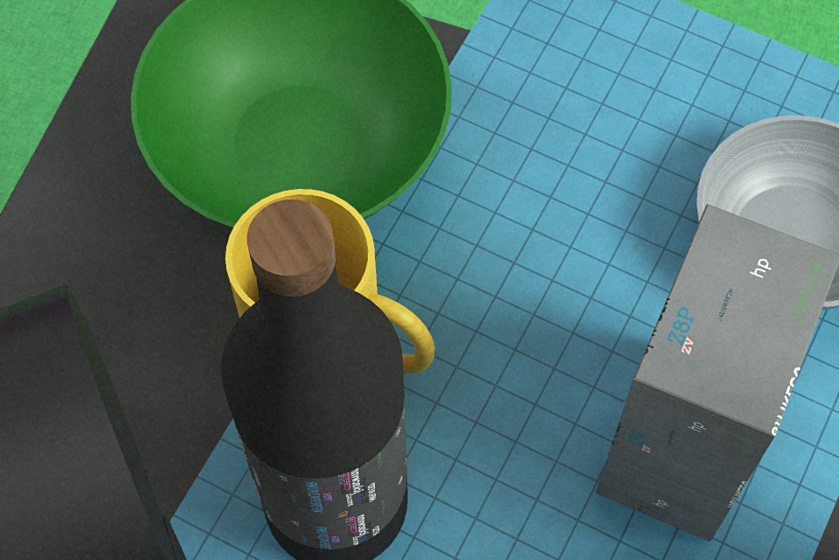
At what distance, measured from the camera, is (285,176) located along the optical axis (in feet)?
2.872

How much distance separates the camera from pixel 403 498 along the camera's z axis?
755mm

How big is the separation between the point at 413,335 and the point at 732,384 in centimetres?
16.9

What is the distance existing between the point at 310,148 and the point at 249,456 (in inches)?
10.63

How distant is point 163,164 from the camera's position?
2.741 feet

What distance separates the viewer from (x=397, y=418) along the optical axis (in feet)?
2.115

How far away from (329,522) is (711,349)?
194 mm

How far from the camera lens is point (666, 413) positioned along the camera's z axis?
2.186 feet

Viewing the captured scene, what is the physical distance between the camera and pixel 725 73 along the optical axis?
91.0 cm

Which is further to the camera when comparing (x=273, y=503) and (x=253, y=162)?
(x=253, y=162)

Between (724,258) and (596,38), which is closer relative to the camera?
(724,258)

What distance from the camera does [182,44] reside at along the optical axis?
2.864ft

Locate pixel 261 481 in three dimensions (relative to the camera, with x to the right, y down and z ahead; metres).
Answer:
(-0.072, 0.092, 0.683)

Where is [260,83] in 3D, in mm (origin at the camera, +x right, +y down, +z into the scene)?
(-95, -118, 901)

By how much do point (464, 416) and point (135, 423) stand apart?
17.9cm

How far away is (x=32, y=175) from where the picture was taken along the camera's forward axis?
0.882 metres

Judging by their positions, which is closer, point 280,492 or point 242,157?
point 280,492
